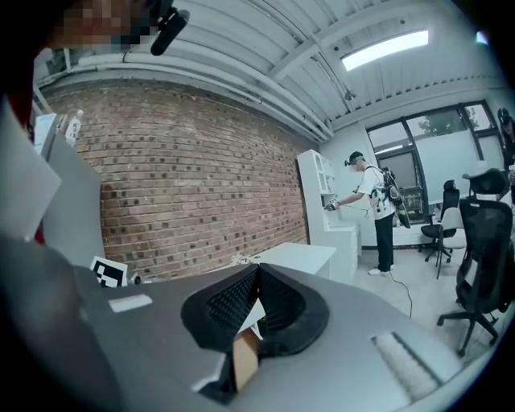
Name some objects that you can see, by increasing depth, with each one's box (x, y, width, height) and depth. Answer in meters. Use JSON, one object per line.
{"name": "white table", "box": [253, 242, 83, 37], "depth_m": 0.805}
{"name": "white shelf cabinet", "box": [298, 150, 62, 134], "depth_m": 1.520}

